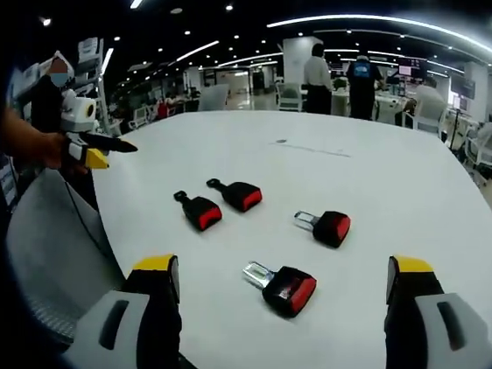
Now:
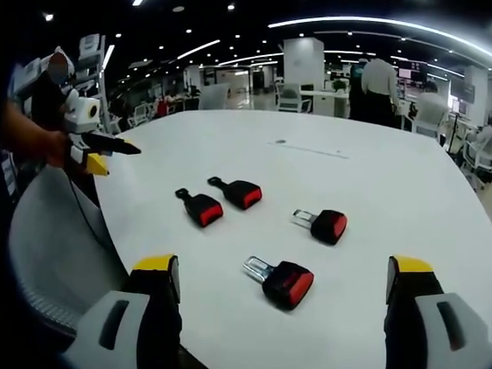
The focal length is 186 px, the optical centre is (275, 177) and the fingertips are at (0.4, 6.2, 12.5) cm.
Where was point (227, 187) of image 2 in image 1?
[226, 189]
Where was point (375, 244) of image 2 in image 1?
[378, 245]
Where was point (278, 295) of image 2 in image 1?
[280, 301]
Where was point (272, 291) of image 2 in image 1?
[274, 298]
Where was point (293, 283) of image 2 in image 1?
[295, 290]
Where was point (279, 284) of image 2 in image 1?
[280, 291]
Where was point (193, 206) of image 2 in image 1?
[192, 209]
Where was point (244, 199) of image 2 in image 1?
[244, 201]
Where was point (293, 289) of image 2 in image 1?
[295, 296]
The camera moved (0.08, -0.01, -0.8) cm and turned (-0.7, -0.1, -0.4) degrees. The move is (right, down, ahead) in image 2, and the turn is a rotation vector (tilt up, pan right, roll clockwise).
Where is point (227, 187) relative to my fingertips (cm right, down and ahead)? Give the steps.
Same point in image 1: (226, 189)
Lens distortion: small
Corrected for the turn = (226, 189) rotated by (0.7, 0.1, 0.4) degrees = (226, 186)
Shift in x = 226 - 227 = -1 px, too small to triangulate
Estimated depth: about 37.1 cm
Right of the camera: about -9.8 cm
Down from the camera: about 2.1 cm
From the fingertips = (right, down, depth) - fingertips = (-9.8, 2.1, 37.1) - (0.4, 6.2, 12.5) = (-10.2, -4.1, 24.6) cm
If I closed now, would that point be between the fingertips? no
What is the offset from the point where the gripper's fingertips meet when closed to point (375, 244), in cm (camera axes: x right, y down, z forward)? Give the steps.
Same point in image 1: (378, 245)
Lens distortion: too large to triangulate
Estimated depth: about 25.1 cm
Right of the camera: about 16.0 cm
Down from the camera: about 10.7 cm
From the fingertips = (right, down, depth) - fingertips = (16.0, 10.7, 25.1) - (0.4, 6.2, 12.5) = (15.6, 4.5, 12.6) cm
If I closed now, would that point be between the fingertips? no
